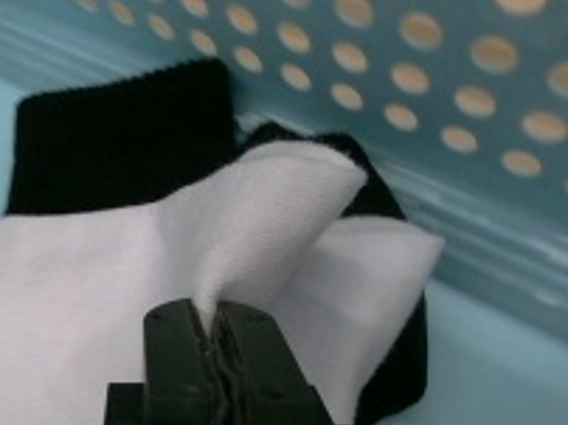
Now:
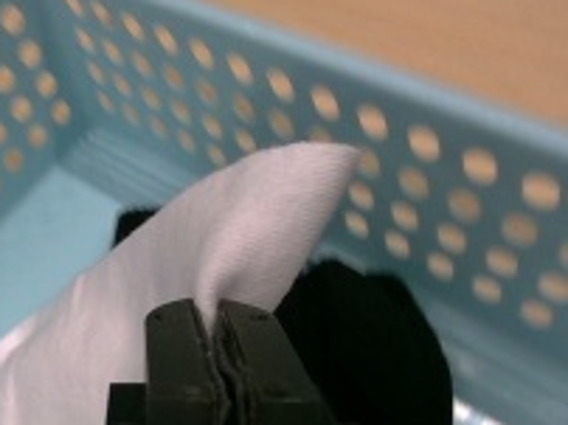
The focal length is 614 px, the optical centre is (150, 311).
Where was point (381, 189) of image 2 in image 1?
[318, 28]
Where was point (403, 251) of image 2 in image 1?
[355, 101]
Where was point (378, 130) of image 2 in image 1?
out of view
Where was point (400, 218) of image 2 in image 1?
[347, 63]
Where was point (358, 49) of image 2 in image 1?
out of view
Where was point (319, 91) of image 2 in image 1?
out of view
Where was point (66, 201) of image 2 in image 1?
out of view
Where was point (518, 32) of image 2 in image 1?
out of view
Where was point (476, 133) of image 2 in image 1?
out of view
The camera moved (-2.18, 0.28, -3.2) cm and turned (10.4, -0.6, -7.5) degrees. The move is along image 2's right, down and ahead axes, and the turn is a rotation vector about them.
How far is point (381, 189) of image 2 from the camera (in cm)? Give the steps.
Match in image 1: (318, 28)
Lens distortion: small
Without the rotation = (318, 28) rotated by (-10.4, 0.6, 7.5) degrees = (341, 176)
Disparity in x = 341 − 381 = -40 px
Pixels from centre = 341 − 150 = 191 px
Depth = (focal length × move right − pixels from centre × move ahead) ÷ disparity = (614 × (-2.18) − 191 × (-3.2)) ÷ (-40) = (-1338.52 − (-611.2)) ÷ (-40) = -727.32 ÷ (-40) = 18.2 cm
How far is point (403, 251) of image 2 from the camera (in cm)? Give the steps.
Match in image 1: (355, 101)
Lens distortion: small
Without the rotation = (355, 101) rotated by (-10.4, 0.6, 7.5) degrees = (372, 246)
Disparity in x = 372 − 403 = -31 px
Pixels from centre = 372 − 150 = 222 px
Depth = (focal length × move right − pixels from centre × move ahead) ÷ disparity = (614 × (-2.18) − 222 × (-3.2)) ÷ (-31) = (-1338.52 − (-710.4)) ÷ (-31) = -628.12 ÷ (-31) = 20.3 cm
